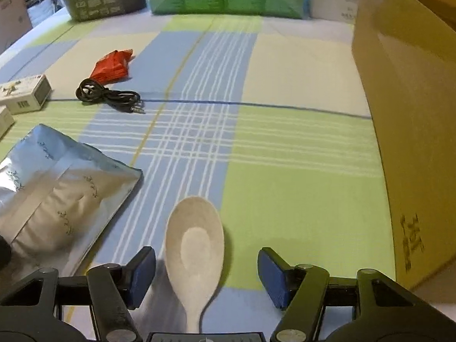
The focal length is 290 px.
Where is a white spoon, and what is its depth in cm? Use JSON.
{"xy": [195, 248], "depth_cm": 15.4}
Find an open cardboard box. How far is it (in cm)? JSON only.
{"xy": [435, 132], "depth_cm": 12.1}
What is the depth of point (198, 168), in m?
0.22
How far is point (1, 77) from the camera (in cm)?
37.6
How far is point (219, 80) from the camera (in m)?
0.29
